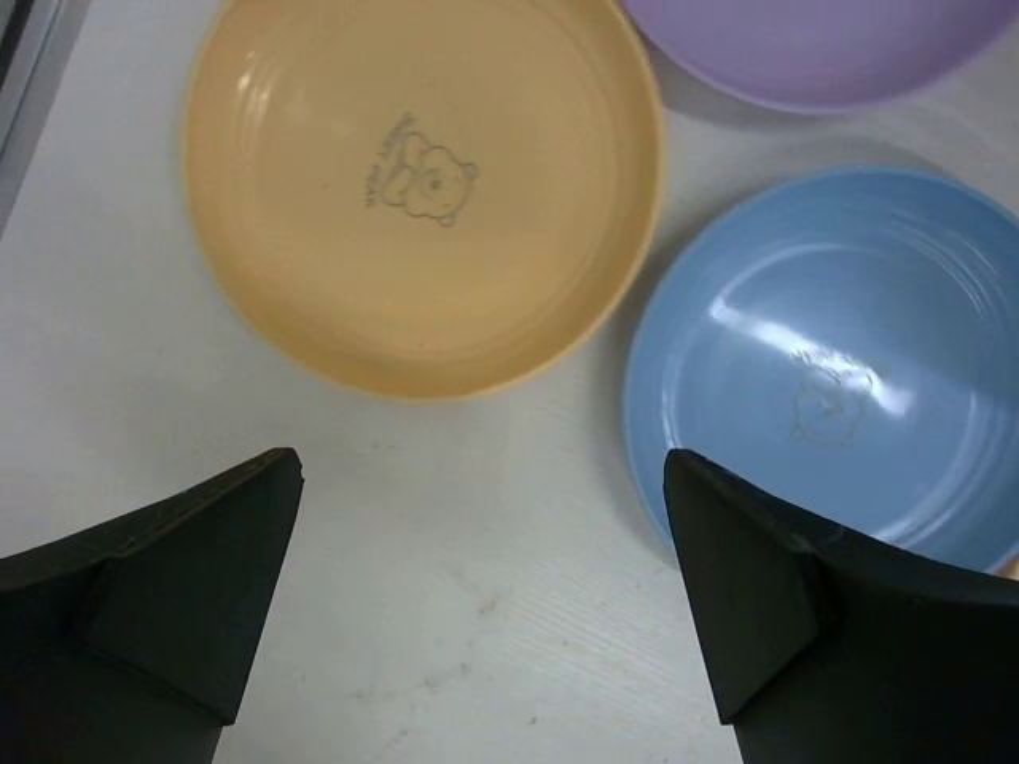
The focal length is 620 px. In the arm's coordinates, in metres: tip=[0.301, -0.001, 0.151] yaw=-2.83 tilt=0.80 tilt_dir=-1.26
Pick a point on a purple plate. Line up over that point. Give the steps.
Purple plate: at (812, 48)
Spot straight below the gripper: (501, 398)
Offset right in the image ≈ 0.135 m
Offset up in the image ≈ 0.151 m
Image right, in the arm's axes = (cos(yaw), sin(yaw)) = (cos(-2.83), sin(-2.83)) = (-0.952, -0.307)
Image up, in the arm's axes = (-sin(yaw), cos(yaw)) = (0.307, -0.952)
Move = offset right × image right + offset up × image up = 0.135 × (-0.952, -0.307) + 0.151 × (0.307, -0.952) = (-0.082, -0.185) m
New position = tip + move = (0.301, -0.001) + (-0.082, -0.185) = (0.219, -0.186) m
Distance to move = √((-0.082)² + (-0.185)²) = 0.202 m
Lined up before the move (within 0.02 m)? 0.202 ≥ 0.02, so no
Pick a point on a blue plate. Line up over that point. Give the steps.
Blue plate: at (836, 366)
Spot straight below the gripper: (501, 398)
Offset right in the image ≈ 0.155 m
Offset up in the image ≈ 0.013 m
Image right, in the arm's axes = (cos(yaw), sin(yaw)) = (cos(-2.83), sin(-2.83)) = (-0.952, -0.307)
Image up, in the arm's axes = (-sin(yaw), cos(yaw)) = (0.307, -0.952)
Move = offset right × image right + offset up × image up = 0.155 × (-0.952, -0.307) + 0.013 × (0.307, -0.952) = (-0.144, -0.060) m
New position = tip + move = (0.301, -0.001) + (-0.144, -0.060) = (0.157, -0.061) m
Distance to move = √((-0.144)² + (-0.060)²) = 0.156 m
Lined up before the move (within 0.02 m)? 0.156 ≥ 0.02, so no
